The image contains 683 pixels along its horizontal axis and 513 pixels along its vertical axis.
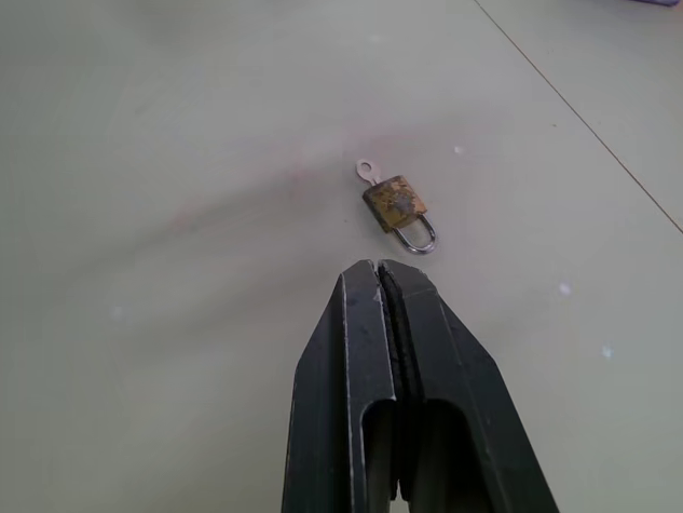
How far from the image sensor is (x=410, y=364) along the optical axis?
6.4cm

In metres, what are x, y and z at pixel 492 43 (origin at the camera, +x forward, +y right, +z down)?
(0.275, 0.098, -0.138)

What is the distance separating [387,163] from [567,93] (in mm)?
141

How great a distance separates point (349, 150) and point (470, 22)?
0.143 m

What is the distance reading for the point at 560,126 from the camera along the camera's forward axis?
0.852ft

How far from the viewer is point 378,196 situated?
20.2 centimetres

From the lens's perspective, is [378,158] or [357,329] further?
[378,158]

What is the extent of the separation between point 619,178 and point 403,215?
0.151 metres

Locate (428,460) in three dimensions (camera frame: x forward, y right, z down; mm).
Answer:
(62, 13, 30)

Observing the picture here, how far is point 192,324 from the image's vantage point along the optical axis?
155 mm

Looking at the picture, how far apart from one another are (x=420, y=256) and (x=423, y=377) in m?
0.145

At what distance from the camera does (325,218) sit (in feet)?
0.647

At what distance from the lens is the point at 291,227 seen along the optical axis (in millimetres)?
191

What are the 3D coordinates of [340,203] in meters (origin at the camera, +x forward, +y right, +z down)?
(0.203, -0.001, -0.025)

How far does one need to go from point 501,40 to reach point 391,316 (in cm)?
27.2

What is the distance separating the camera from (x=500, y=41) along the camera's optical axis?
277 millimetres

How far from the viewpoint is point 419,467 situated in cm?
6.3

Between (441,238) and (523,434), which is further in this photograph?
(441,238)

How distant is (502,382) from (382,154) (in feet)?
0.573

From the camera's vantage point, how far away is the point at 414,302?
74 mm
